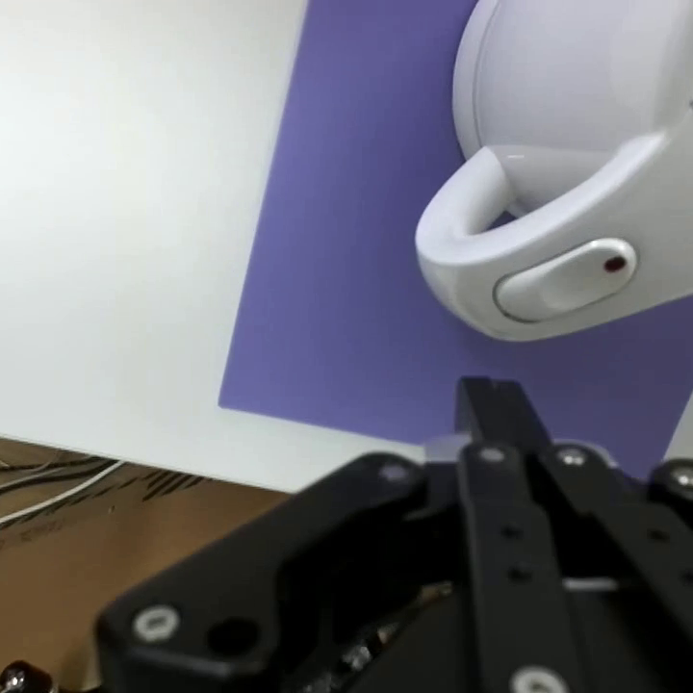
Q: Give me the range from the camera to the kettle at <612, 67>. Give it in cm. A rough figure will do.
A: Along the camera's viewing axis, the kettle at <612, 67> is 19cm out.
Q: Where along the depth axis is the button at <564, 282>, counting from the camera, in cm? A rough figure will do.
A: The button at <564, 282> sits 19cm from the camera.
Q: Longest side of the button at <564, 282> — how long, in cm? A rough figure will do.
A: The length of the button at <564, 282> is about 4cm.
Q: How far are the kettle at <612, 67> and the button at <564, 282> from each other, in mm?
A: The distance separating the kettle at <612, 67> and the button at <564, 282> is roughly 60mm.
